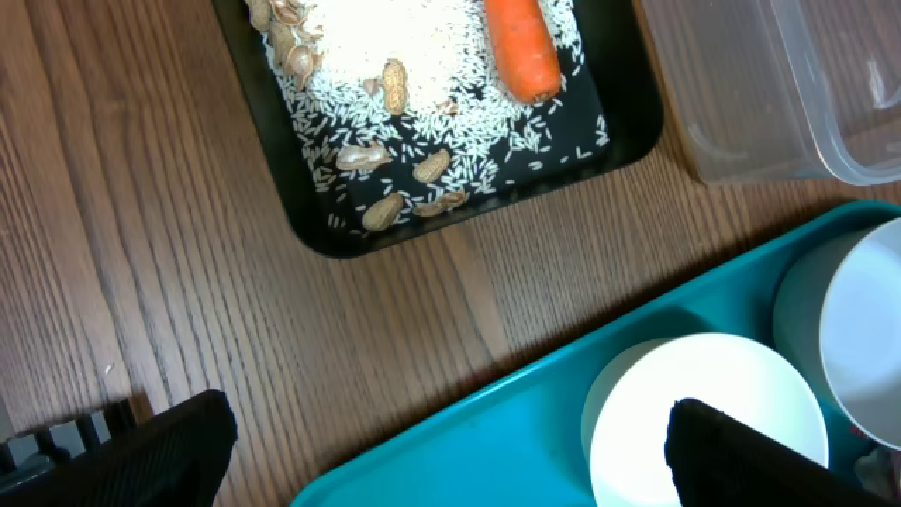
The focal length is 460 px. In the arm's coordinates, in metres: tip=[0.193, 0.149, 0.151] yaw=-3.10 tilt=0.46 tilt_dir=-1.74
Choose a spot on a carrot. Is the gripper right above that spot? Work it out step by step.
Carrot: at (517, 28)
Where the gripper would land: (420, 313)
Error right in the picture: about 0.045 m
Error up in the picture: about 0.145 m
Picture right, in the arm's axes = (cos(yaw), sin(yaw)) = (cos(-3.10), sin(-3.10)) = (-0.999, -0.042)
Picture up, in the arm's axes = (-sin(yaw), cos(yaw)) = (0.042, -0.999)
Move = error right * picture right + error up * picture up = 0.045 * (-0.999, -0.042) + 0.145 * (0.042, -0.999) = (-0.039, -0.147) m
Target = tip + move = (0.193, 0.149) + (-0.039, -0.147) = (0.154, 0.002) m
Length of the move = sqrt((-0.039)^2 + (-0.147)^2) = 0.152 m
Lined up (within 0.02 m)? 0.152 >= 0.02, so no
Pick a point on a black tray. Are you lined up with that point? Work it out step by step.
Black tray: at (617, 62)
Where the gripper would land: (420, 313)
Error right in the picture: about 0.101 m
Error up in the picture: about 0.134 m
Picture right, in the arm's axes = (cos(yaw), sin(yaw)) = (cos(-3.10), sin(-3.10)) = (-0.999, -0.042)
Picture up, in the arm's axes = (-sin(yaw), cos(yaw)) = (0.042, -0.999)
Move = error right * picture right + error up * picture up = 0.101 * (-0.999, -0.042) + 0.134 * (0.042, -0.999) = (-0.095, -0.138) m
Target = tip + move = (0.193, 0.149) + (-0.095, -0.138) = (0.098, 0.011) m
Length of the move = sqrt((-0.095)^2 + (-0.138)^2) = 0.168 m
Lined up (within 0.02 m)? 0.168 >= 0.02, so no
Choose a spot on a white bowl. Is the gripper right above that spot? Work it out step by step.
White bowl: at (718, 368)
Where the gripper would land: (420, 313)
Error right in the picture: about 0.143 m
Error up in the picture: about -0.021 m
Picture right, in the arm's axes = (cos(yaw), sin(yaw)) = (cos(-3.10), sin(-3.10)) = (-0.999, -0.042)
Picture up, in the arm's axes = (-sin(yaw), cos(yaw)) = (0.042, -0.999)
Move = error right * picture right + error up * picture up = 0.143 * (-0.999, -0.042) + (-0.021) * (0.042, -0.999) = (-0.144, 0.015) m
Target = tip + move = (0.193, 0.149) + (-0.144, 0.015) = (0.049, 0.164) m
Length of the move = sqrt((-0.144)^2 + 0.015^2) = 0.145 m
Lined up (within 0.02 m)? 0.145 >= 0.02, so no
